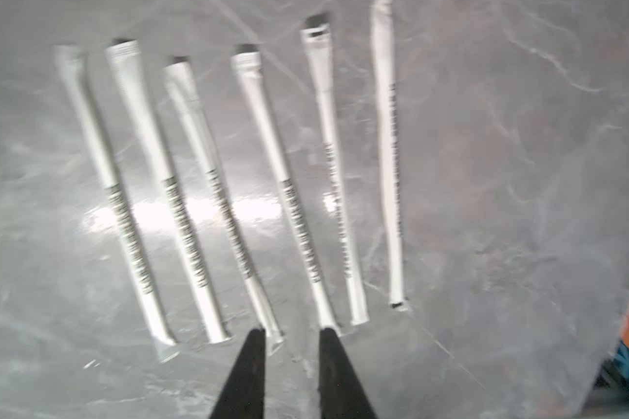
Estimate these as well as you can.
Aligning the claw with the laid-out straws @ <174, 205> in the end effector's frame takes 3.1 in to the left and 1.7 in down.
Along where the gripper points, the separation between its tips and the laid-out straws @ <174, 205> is 5.2 in.
